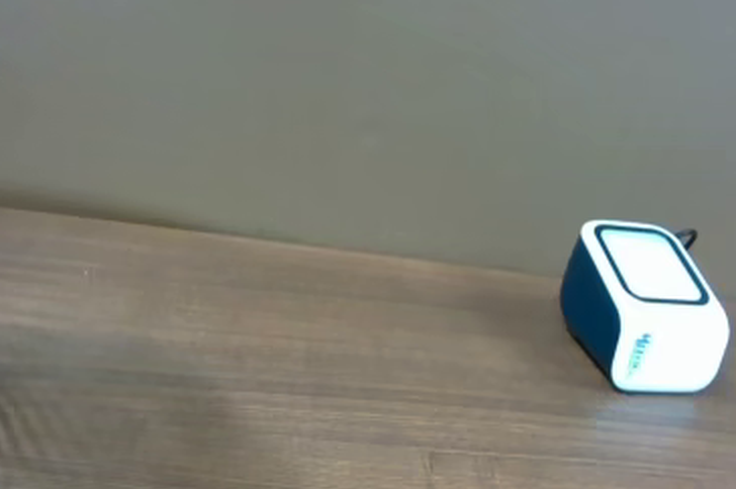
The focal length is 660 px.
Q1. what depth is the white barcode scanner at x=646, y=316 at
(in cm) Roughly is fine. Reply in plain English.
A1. The distance between the lens and the white barcode scanner at x=646, y=316 is 46 cm.

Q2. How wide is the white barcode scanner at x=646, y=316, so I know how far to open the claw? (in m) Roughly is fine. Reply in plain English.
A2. The breadth of the white barcode scanner at x=646, y=316 is about 0.12 m.

